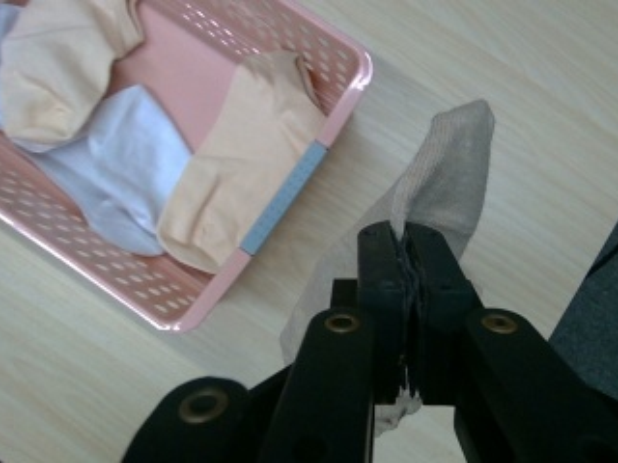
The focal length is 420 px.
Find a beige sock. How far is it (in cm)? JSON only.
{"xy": [70, 37], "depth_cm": 30.8}
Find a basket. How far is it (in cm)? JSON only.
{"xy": [203, 33], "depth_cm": 34.1}
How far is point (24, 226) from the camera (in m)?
0.245
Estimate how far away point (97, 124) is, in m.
0.310
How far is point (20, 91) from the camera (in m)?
0.302
